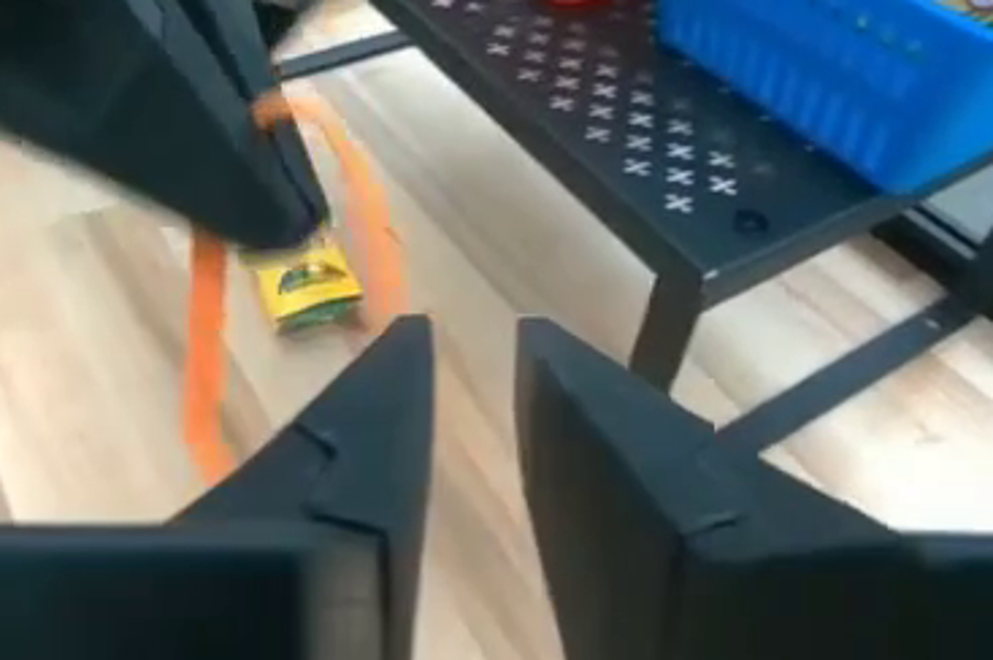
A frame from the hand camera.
What's the depth of the small crayon box at 309,282 in this frame? Answer: 361 millimetres
left or right for the small crayon box at 309,282 Answer: left
